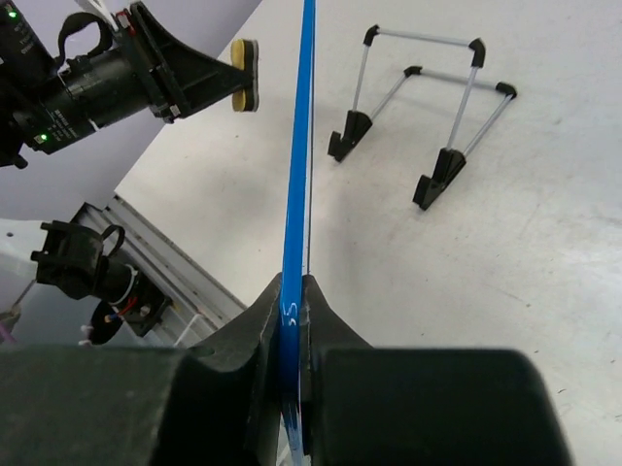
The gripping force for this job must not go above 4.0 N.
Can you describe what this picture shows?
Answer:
A black robot arm holds a yellow and black eraser over a white surface, where a folding stand with silver rods and black joints sits, while a dark gripper with a blue strip fills the foreground.
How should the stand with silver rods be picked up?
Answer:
Grip one of its thin rods gently and lift slowly so the folding joints do not swing or bend.
how far apart the eraser located at [246, 53] and the stand located at [448, 168]
Reply in plain English.
Answer:
Around 9.3 inches.
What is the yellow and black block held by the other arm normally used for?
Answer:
Wiping or erasing a surface
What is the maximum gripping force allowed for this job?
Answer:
The maximum gripping force allowed is 4.0 N.
What's the length of the vector from the whiteboard located at [298, 146] to pixel [524, 83]? Reply in plain English.
Answer:
I'd say 15.6 inches.
